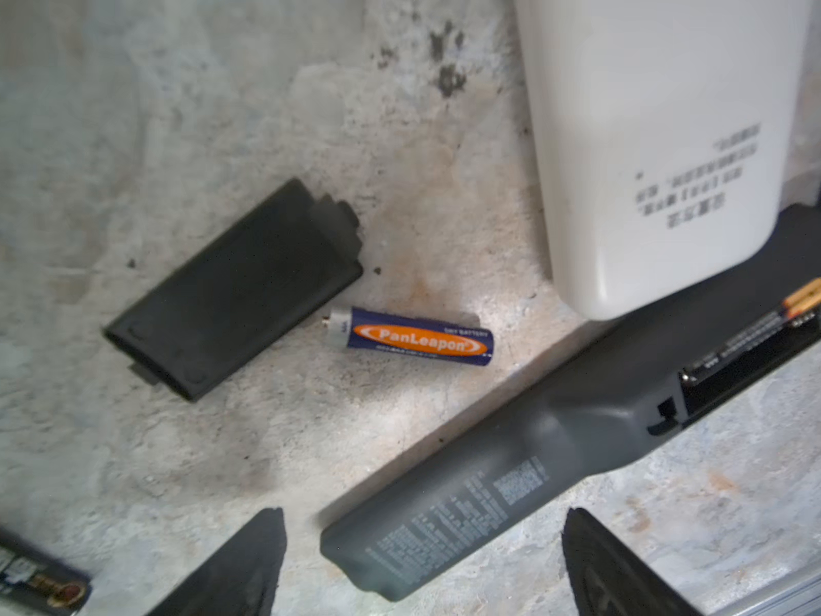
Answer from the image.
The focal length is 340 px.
(1) Which way does the black remote control travel if it's shoved outward, away from the photo's middle, left or right?
Solution: right
(2) If the gripper swept sideways toward the black remote control, which of its sides, left or right, would the gripper reach last, as seen from the camera?
Solution: right
